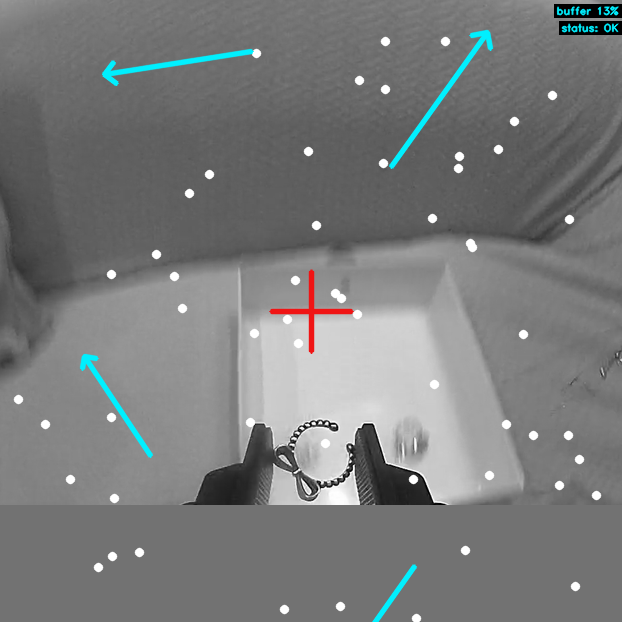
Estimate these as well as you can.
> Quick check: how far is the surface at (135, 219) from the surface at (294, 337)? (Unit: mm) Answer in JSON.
{"value_mm": 180}
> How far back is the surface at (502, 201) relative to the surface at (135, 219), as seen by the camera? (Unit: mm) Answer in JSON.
{"value_mm": 89}
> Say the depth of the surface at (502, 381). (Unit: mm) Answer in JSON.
{"value_mm": 314}
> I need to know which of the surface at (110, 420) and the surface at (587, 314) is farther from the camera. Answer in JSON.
{"value": "surface at (587, 314)"}
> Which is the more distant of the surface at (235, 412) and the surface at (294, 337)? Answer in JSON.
{"value": "surface at (294, 337)"}
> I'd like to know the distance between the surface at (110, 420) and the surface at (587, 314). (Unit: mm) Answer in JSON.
{"value_mm": 451}
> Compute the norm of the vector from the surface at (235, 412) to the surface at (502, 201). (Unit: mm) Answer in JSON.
{"value_mm": 369}
